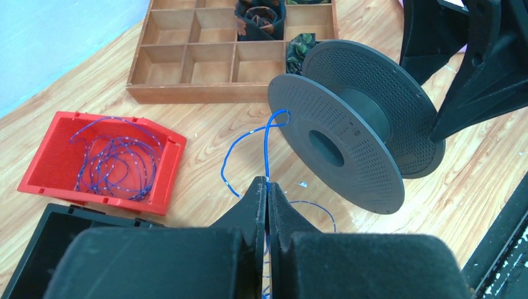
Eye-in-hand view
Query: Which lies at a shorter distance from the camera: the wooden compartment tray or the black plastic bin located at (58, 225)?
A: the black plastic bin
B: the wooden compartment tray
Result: A
